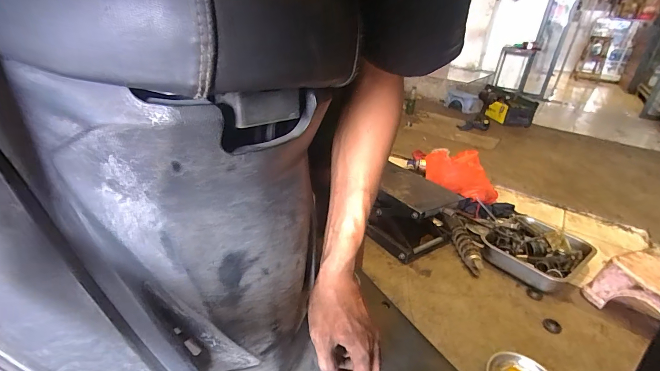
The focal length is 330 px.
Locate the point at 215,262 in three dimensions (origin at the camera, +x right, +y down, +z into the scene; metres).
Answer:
(-0.091, 0.061, 0.263)

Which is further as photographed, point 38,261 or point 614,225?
point 614,225

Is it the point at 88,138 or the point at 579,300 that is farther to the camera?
the point at 579,300

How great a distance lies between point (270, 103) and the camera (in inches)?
8.66

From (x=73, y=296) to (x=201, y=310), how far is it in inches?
3.68

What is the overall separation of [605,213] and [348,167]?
5.436 ft

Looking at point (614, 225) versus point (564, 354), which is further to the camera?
point (614, 225)

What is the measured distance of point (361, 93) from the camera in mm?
374

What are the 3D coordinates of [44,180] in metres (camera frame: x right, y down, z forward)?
(-0.198, -0.004, 0.231)

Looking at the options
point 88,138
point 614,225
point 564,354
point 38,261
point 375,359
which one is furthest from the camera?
point 614,225

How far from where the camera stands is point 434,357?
0.43m

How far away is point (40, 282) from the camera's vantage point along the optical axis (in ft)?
0.83

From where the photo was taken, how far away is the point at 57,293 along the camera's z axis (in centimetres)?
25.3

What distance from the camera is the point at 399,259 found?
1029 mm

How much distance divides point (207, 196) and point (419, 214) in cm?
81.3

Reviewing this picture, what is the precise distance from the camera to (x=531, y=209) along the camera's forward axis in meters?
1.50

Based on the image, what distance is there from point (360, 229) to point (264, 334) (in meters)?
0.14

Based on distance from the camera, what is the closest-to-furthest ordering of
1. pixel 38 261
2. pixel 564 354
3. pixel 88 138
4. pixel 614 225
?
pixel 88 138, pixel 38 261, pixel 564 354, pixel 614 225

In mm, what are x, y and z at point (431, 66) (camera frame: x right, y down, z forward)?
(96, -113, 315)

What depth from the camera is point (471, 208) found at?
1.34 metres

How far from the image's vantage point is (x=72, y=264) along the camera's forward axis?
24.8 centimetres

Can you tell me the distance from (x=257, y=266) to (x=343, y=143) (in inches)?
6.81

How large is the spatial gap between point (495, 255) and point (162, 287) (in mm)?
1018
